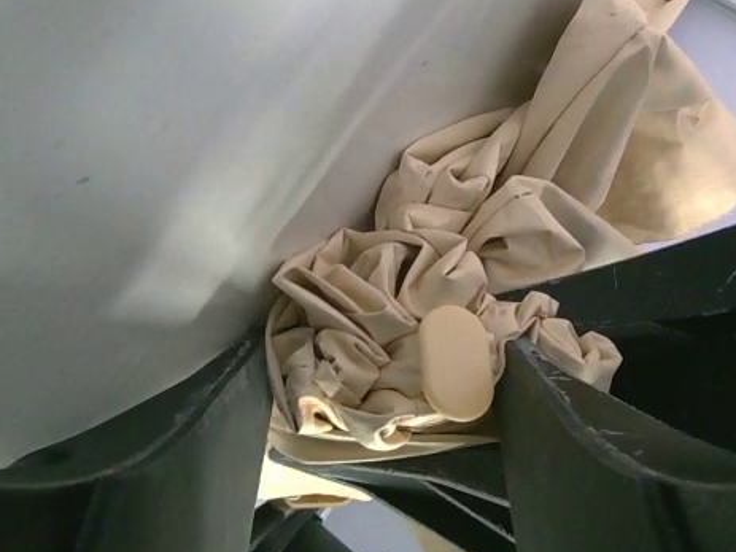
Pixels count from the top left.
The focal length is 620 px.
- Depth reading at the surface at (663, 415)? Reply in plain English.
- Estimated at 160 mm.
- is the surface at (635, 277) more distant from the lens than the surface at (175, 392)
(Y/N)
- Y
- Could you estimate how far the surface at (356, 268) is from the camera? Reply in plain English.
- Its depth is about 155 mm.
